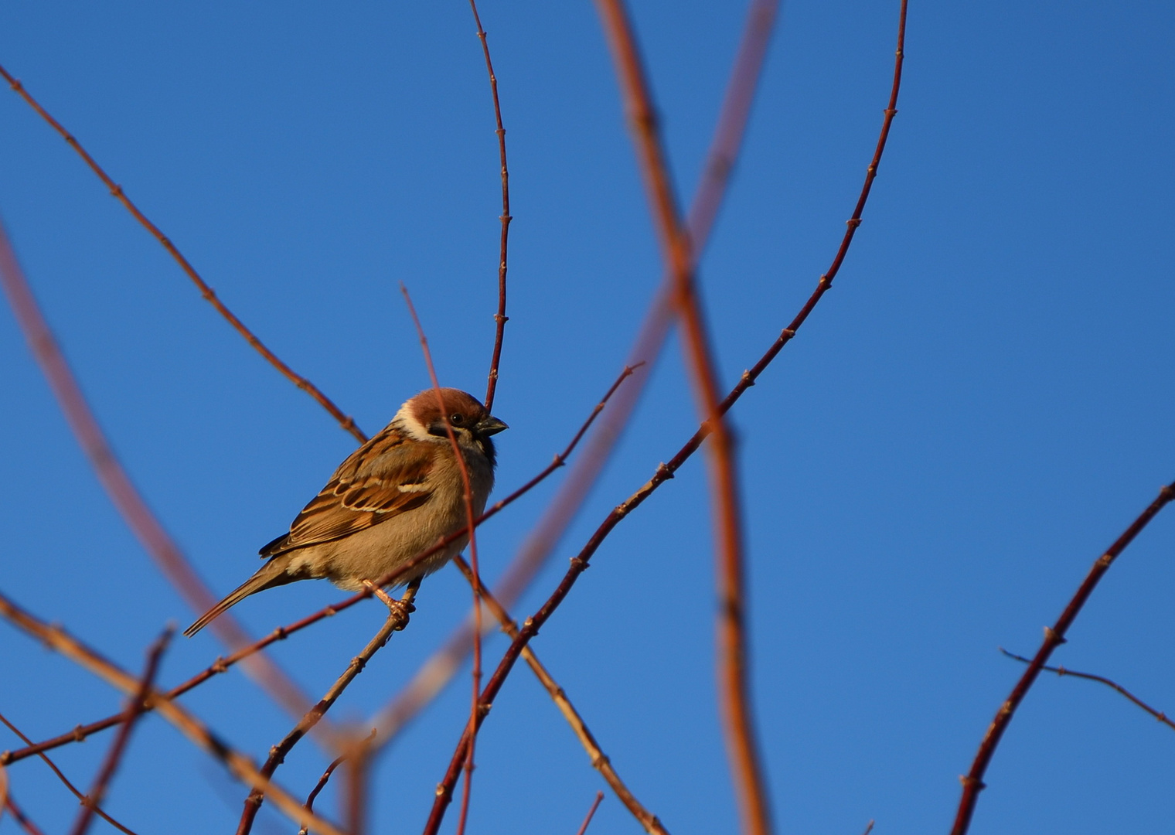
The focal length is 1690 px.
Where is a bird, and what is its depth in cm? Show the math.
Location: (386, 502)
Endpoints: (188, 635), (494, 417)
Apparent span = √((494 − 188)² + (635 − 417)²) = 376 px
Actual span ≈ 12.8 cm
Distance from the camera = focal length × actual span / apparent span = 1690 × 12.8 / 376 = 57.5 cm
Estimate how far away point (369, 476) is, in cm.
58.9
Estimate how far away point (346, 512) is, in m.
0.581
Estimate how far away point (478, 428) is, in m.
0.585
